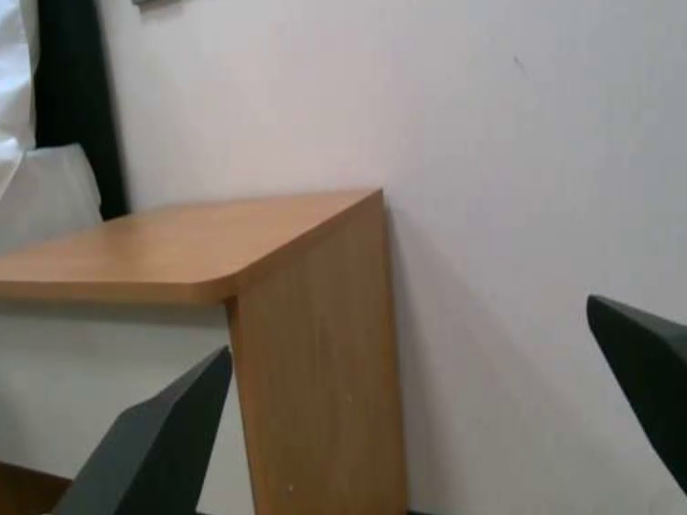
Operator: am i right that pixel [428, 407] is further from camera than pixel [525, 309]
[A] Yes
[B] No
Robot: A
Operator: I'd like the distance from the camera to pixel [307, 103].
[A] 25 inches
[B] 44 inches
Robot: A
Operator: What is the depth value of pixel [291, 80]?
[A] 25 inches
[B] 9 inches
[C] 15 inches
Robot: A
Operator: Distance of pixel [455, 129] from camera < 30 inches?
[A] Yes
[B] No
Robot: A
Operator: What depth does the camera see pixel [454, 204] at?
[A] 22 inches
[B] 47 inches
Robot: A
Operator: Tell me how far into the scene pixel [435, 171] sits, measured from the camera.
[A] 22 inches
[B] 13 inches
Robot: A
